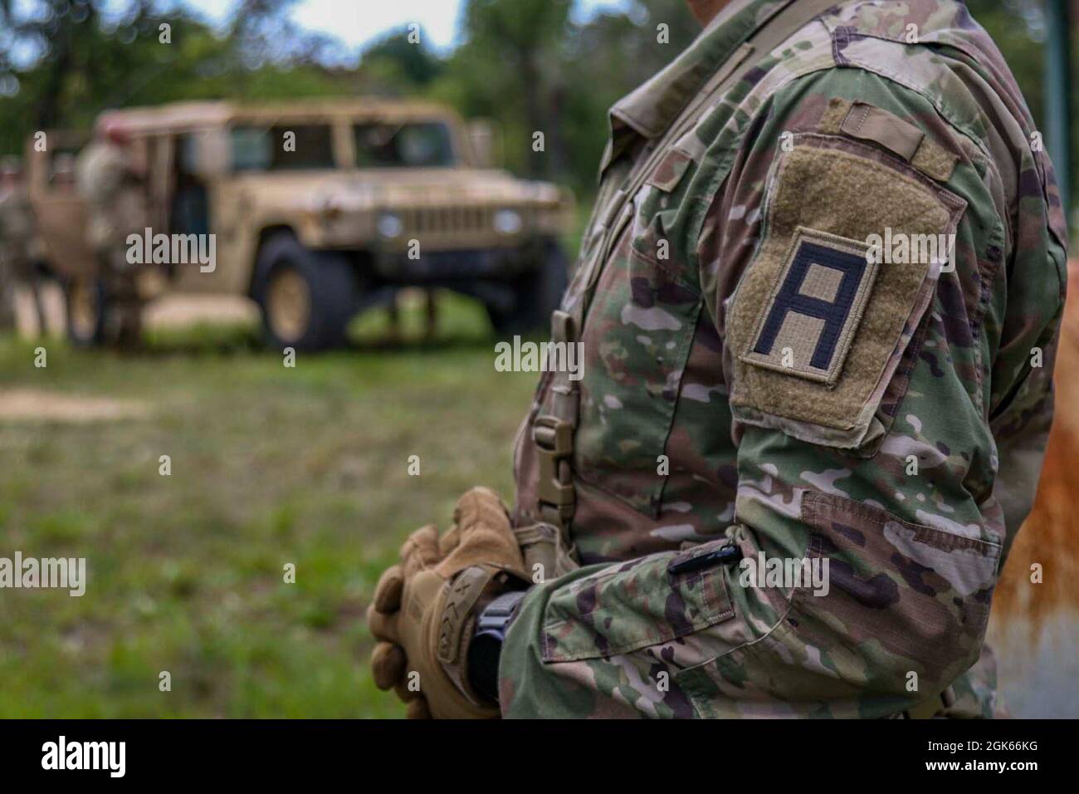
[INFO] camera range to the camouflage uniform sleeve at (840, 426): 1.15m
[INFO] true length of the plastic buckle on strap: 0.07m
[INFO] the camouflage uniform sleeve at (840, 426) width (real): 0.17m
